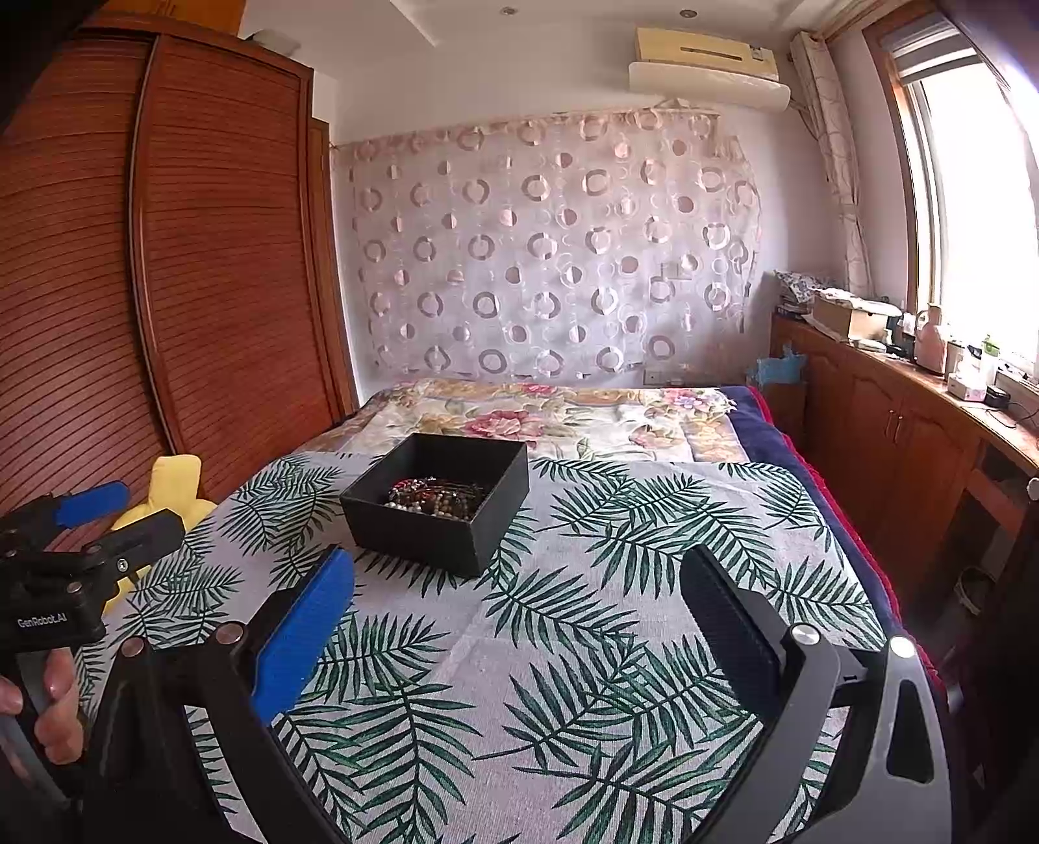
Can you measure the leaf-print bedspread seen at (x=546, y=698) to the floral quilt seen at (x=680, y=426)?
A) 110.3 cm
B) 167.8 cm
A)
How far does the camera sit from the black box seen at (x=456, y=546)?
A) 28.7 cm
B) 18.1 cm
A)
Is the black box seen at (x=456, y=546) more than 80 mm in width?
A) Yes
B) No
A)
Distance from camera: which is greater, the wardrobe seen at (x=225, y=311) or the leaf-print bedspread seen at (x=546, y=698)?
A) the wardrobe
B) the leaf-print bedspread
A)
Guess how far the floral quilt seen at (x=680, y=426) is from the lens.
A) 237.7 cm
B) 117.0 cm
B)
